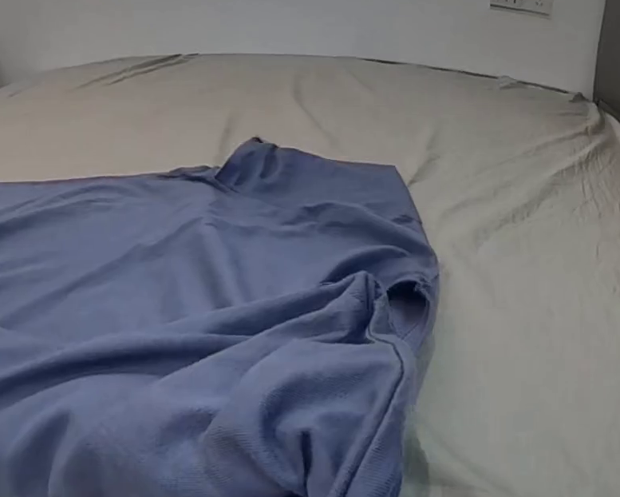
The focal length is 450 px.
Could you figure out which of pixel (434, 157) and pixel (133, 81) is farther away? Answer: Pixel (133, 81).
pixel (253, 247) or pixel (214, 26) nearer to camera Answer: Pixel (253, 247).
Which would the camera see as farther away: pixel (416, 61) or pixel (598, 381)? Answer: Pixel (416, 61).
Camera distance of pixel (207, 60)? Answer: 128.8 centimetres.
